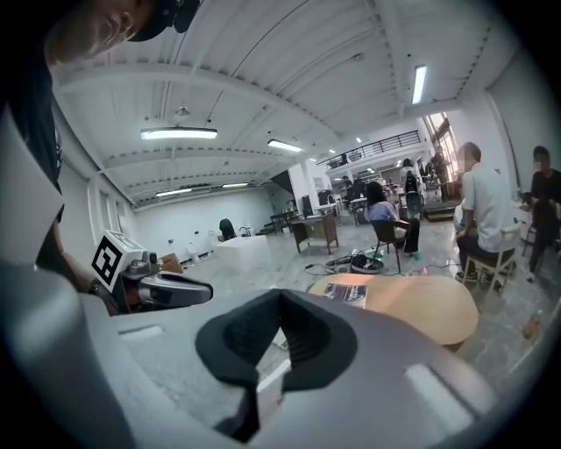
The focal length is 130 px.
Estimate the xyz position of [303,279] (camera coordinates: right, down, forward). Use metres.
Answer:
(0.330, 0.804, 1.848)

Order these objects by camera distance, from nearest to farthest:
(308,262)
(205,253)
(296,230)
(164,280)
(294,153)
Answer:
1. (164,280)
2. (308,262)
3. (296,230)
4. (294,153)
5. (205,253)

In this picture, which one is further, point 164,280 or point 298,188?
point 298,188

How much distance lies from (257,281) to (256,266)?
0.682 metres

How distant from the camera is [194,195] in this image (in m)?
4.666

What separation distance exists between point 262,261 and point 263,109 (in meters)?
3.074

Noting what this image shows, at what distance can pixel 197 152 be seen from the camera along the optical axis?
2513mm

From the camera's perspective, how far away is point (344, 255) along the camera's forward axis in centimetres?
218.6

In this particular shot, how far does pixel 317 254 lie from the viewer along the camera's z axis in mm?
2575

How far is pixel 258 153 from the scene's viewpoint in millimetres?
3690

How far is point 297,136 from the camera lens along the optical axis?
3.222m

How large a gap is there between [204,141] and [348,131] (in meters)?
3.934

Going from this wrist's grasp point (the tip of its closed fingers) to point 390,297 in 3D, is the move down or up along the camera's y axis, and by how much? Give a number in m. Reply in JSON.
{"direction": "down", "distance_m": 0.358}

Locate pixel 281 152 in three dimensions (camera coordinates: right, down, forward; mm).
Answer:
(18, -2418, 4085)

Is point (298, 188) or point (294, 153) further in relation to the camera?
point (298, 188)

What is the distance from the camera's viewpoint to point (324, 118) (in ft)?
8.354

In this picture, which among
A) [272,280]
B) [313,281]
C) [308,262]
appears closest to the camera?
[313,281]

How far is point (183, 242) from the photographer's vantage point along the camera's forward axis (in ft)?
14.982

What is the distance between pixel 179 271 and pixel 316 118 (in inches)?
221.12

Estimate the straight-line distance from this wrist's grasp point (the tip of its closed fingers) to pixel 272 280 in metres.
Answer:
2.130

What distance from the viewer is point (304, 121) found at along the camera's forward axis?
7.899 ft

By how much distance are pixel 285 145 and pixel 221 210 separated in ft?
13.000

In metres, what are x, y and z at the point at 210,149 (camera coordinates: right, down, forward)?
(-1.695, -1.810, 2.717)

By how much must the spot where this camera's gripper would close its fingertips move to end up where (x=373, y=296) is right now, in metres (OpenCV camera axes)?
(0.549, 0.370, 0.519)

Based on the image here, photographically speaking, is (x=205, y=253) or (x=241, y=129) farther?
(x=205, y=253)

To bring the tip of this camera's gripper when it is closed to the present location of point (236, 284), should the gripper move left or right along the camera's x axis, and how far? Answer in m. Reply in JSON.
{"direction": "left", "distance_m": 0.793}

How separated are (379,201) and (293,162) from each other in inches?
160.90
